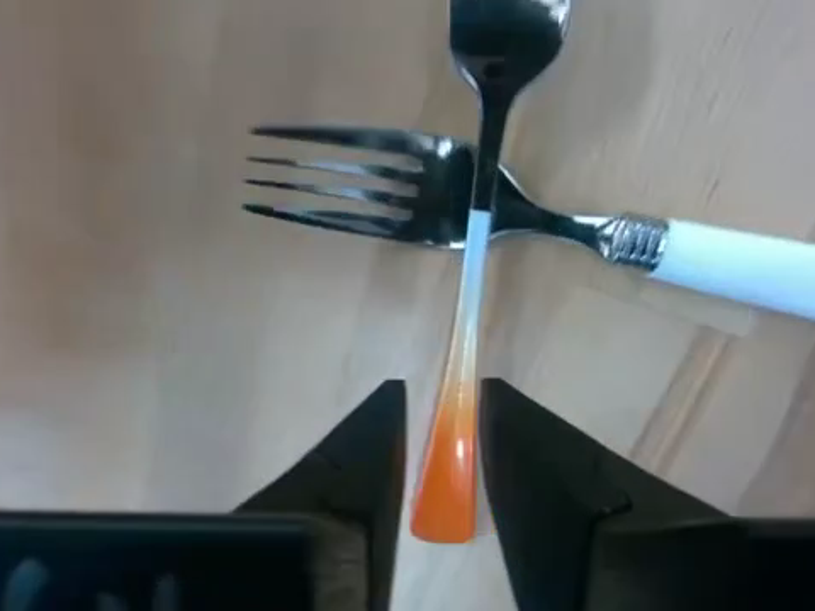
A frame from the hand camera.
Input: If someone behind the camera can't find the white-handled fork at pixel (668, 255), should I say check to the left or right of the red-handled fork at pixel (462, 323)?
Output: right
Input: To bring the red-handled fork at pixel (462, 323) horizontally closer to the white-handled fork at pixel (668, 255), is moving it leftward in the image the wrong way?
Output: yes
